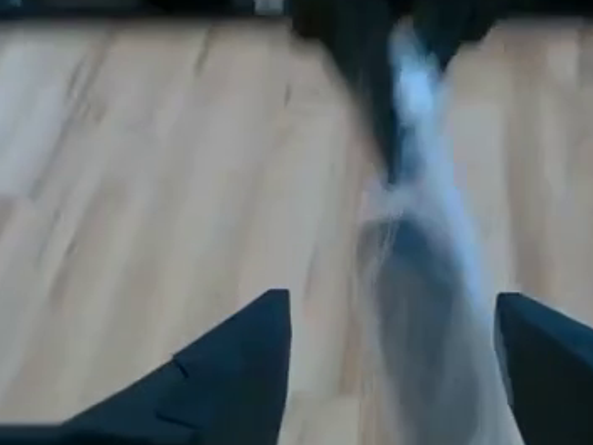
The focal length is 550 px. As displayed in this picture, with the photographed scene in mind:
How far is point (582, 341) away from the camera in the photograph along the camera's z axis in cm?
7.7

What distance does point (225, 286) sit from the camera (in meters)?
0.370

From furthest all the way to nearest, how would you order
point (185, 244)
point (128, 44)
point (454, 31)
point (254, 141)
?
point (128, 44), point (254, 141), point (185, 244), point (454, 31)

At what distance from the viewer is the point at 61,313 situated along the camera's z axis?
377 mm

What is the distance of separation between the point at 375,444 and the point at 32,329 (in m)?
0.235

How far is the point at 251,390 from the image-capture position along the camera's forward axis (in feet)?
0.253

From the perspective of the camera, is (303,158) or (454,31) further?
(303,158)

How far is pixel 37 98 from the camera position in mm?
511

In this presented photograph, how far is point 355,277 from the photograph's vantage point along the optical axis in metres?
0.359

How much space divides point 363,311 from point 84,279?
0.194m

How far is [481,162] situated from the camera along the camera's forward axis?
398 mm

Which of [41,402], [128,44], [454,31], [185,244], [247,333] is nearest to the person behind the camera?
[247,333]

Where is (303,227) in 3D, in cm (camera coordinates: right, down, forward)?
(0.6, 0.4, 38.8)

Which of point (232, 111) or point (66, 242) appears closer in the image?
point (66, 242)

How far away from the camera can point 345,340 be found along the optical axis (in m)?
0.335

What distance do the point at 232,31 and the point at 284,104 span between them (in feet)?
0.394

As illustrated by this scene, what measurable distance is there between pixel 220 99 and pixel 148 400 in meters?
0.433

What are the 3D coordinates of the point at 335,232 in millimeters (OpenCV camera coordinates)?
(28, 7, 382)

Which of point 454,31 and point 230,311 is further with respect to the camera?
point 230,311

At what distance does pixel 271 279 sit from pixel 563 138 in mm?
246

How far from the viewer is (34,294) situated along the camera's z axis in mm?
389

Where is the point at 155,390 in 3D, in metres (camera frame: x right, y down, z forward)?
(-0.017, 0.020, 0.067)

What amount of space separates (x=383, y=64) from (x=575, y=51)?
0.380 meters
